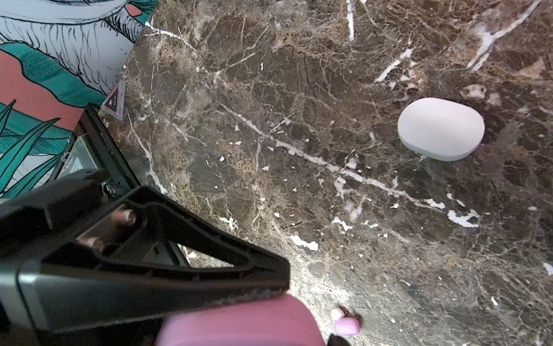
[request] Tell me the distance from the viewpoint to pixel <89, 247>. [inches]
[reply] 3.2 inches.
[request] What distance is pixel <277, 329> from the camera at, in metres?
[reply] 0.079 metres.
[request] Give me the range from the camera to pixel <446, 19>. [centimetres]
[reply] 28.6 centimetres.
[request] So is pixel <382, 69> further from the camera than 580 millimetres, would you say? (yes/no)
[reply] No.
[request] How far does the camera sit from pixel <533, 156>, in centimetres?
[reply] 24.0 centimetres.
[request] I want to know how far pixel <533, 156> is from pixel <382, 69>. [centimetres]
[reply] 13.7 centimetres.
